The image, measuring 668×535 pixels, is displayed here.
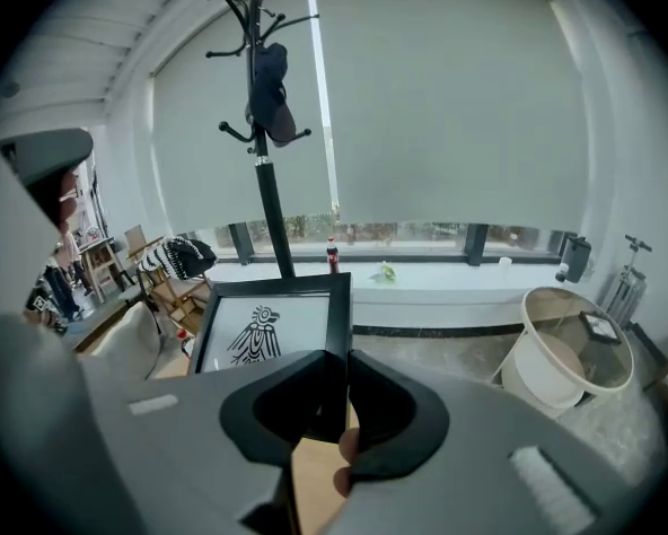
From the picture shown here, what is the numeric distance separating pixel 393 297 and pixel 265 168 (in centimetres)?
79.0

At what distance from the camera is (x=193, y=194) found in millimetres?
1100

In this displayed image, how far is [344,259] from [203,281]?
97.7 centimetres

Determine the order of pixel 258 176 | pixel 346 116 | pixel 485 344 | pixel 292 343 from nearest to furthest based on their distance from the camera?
pixel 292 343, pixel 258 176, pixel 346 116, pixel 485 344

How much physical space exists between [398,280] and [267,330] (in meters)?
0.855

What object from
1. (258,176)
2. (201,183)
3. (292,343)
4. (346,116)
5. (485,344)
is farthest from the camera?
(201,183)

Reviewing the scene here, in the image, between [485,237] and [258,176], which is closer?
[258,176]

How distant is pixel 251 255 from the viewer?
140.5cm

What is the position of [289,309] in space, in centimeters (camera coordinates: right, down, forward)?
(-3.4, 3.3, 12.7)

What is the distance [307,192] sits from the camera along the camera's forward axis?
2.978 ft

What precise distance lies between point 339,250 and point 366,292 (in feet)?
1.410

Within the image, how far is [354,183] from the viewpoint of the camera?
82.1 centimetres

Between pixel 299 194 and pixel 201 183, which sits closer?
pixel 299 194

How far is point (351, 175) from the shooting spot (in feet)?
2.643

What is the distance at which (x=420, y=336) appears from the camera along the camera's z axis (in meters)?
0.947

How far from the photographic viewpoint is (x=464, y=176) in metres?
0.655

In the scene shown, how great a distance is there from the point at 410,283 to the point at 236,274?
1.233 meters

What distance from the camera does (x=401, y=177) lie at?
0.749m

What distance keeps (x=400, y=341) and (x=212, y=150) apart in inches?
70.23

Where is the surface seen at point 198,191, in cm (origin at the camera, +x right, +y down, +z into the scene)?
(-108.8, -60.4, 107.7)

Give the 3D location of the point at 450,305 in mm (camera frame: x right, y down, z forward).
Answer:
(621, 203, 786)

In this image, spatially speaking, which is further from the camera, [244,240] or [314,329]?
[244,240]

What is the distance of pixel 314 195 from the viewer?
90.9cm
